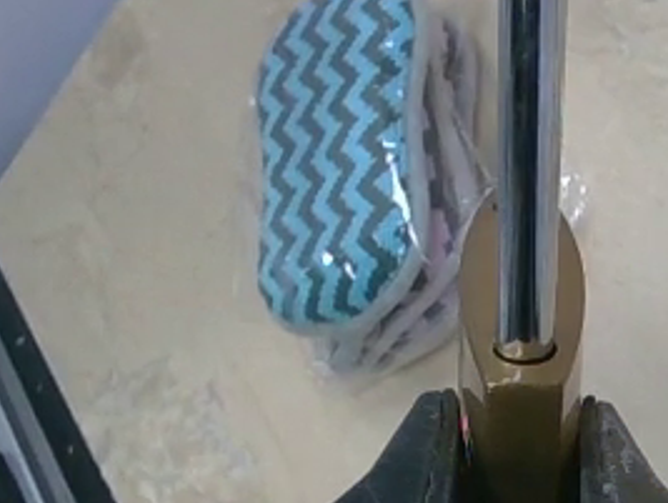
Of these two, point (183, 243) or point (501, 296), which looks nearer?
point (501, 296)

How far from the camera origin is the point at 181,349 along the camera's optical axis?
51.2cm

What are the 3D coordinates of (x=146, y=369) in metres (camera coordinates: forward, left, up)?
(0.527, 0.093, -0.060)

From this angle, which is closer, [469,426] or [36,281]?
[469,426]

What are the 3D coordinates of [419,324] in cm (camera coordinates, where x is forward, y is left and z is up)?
(38.4, -3.3, -2.8)

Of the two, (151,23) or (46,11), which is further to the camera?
(46,11)

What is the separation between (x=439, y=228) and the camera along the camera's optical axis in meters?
0.360

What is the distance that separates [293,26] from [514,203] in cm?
33.6

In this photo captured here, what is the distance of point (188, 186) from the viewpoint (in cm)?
54.4

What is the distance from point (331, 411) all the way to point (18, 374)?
0.249 m

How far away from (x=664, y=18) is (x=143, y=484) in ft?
1.078

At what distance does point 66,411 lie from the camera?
566mm

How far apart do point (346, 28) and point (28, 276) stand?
12.13 inches

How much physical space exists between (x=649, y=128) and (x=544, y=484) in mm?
275

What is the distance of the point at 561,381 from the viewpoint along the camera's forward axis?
10.6cm

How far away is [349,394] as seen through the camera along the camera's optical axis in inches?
16.84

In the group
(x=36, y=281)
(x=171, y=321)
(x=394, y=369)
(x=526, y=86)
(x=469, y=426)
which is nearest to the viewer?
(x=526, y=86)

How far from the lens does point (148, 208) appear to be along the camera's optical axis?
22.11 inches

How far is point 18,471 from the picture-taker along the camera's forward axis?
1.872 ft

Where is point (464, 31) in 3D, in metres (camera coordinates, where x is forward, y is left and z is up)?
(0.430, -0.057, 0.096)

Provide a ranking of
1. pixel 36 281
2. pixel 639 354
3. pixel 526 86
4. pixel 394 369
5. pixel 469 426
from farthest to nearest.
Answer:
pixel 36 281, pixel 394 369, pixel 639 354, pixel 469 426, pixel 526 86

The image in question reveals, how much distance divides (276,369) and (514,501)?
0.352 meters

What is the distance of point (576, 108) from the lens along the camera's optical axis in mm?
385
